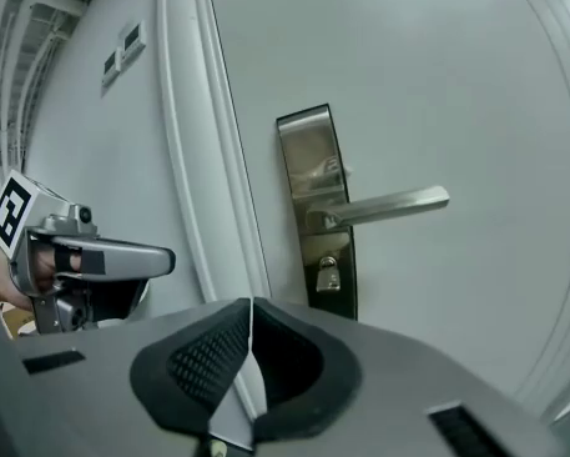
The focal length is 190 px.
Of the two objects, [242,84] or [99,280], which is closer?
[99,280]

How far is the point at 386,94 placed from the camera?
0.604 feet

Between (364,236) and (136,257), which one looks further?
(364,236)

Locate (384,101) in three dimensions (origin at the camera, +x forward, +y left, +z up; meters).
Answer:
(0.187, -0.124, 0.145)

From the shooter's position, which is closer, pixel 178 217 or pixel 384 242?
pixel 384 242

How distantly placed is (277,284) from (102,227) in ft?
1.807

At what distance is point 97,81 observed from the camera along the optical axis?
0.954 ft

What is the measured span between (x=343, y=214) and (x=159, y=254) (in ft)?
0.546

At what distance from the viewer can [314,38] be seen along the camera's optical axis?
0.590 feet

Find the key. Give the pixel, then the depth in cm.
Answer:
(326, 280), 21.4 cm

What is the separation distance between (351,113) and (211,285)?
0.322m

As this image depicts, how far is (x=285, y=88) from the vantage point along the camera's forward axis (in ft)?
0.691

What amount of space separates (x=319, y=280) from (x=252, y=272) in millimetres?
118

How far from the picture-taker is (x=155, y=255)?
5.29 inches

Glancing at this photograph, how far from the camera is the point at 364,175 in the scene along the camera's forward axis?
0.217 metres

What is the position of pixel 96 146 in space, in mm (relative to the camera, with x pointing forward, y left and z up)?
(344, 536, 229)

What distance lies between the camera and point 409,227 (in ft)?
0.718

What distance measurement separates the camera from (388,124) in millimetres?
194
